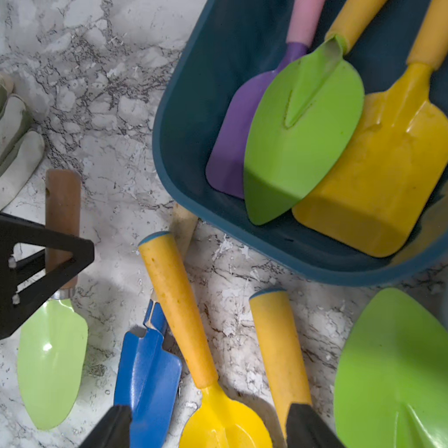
Q1. Which way should the gripper drift, left or right, to steer clear of the yellow shovel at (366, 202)?
a: right
b: left
A1. b

Q2. Which side edge, left or right, could the yellow shovel reach only after the longer sideways trip?
a: right
b: left
A2. b

